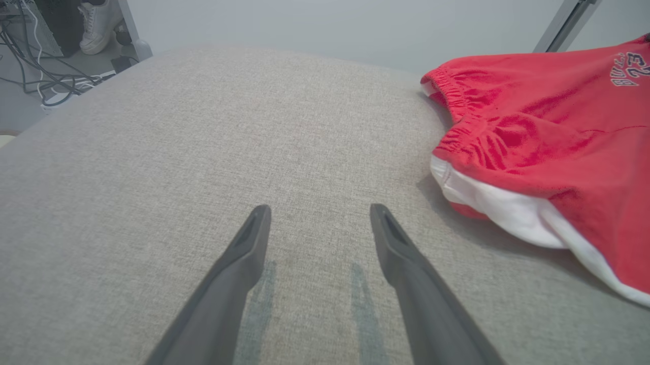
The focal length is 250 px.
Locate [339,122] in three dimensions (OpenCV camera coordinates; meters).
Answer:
(0.014, -0.047, 0.221)

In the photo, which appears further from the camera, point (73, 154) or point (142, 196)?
point (73, 154)

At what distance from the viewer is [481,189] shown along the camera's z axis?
0.136 m

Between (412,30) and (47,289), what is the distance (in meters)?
0.642

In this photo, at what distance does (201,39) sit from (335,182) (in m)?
0.625

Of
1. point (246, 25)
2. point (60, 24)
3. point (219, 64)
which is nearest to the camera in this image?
point (219, 64)

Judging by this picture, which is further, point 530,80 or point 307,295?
point 530,80

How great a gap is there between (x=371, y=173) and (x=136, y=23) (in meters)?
0.743

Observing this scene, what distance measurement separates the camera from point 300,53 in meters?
0.362

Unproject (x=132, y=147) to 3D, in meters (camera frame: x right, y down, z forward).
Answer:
(-0.144, -0.021, 0.186)

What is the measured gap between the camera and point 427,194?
171 millimetres

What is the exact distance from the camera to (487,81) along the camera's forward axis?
0.767ft

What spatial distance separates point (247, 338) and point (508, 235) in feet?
0.522

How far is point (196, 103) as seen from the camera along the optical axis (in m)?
0.232

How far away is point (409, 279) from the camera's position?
0.069 metres

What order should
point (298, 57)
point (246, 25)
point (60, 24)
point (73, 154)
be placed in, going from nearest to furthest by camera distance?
point (73, 154) < point (298, 57) < point (246, 25) < point (60, 24)

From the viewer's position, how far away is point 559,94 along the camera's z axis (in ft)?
0.633

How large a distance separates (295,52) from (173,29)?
1.422ft

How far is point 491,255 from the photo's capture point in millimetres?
144

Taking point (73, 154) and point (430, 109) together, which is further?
point (430, 109)

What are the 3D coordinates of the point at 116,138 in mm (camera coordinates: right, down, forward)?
(-163, -30, 193)

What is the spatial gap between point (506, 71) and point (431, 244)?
0.657ft

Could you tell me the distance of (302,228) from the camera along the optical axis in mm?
146
